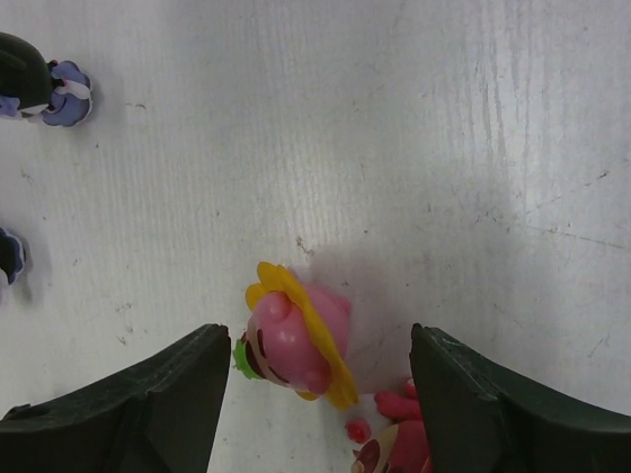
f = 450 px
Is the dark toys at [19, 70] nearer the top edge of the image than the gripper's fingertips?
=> yes
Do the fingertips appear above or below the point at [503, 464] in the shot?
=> above
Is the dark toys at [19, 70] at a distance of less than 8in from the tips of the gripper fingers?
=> yes
